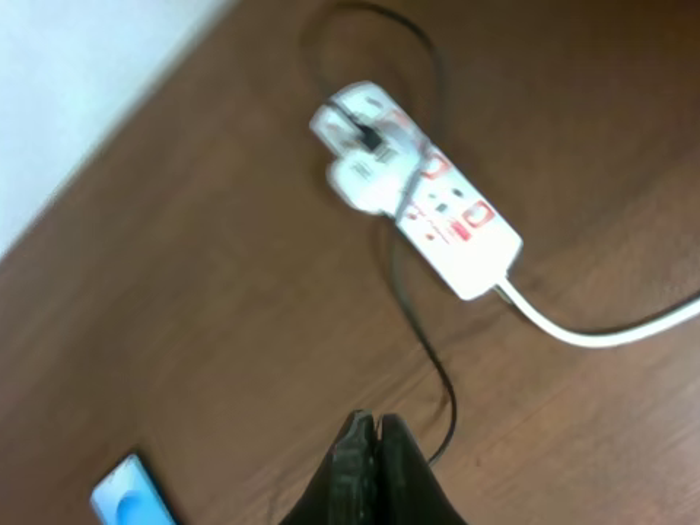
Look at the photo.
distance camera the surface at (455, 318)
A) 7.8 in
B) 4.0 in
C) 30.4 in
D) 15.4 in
D
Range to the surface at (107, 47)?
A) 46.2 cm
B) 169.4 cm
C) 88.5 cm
A
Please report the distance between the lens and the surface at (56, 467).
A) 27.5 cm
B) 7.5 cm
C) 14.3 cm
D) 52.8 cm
D
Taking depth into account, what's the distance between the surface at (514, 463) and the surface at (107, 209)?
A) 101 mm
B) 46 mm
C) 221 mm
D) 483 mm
D
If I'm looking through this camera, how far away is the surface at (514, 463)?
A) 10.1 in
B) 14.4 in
B
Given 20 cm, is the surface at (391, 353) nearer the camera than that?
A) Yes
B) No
B
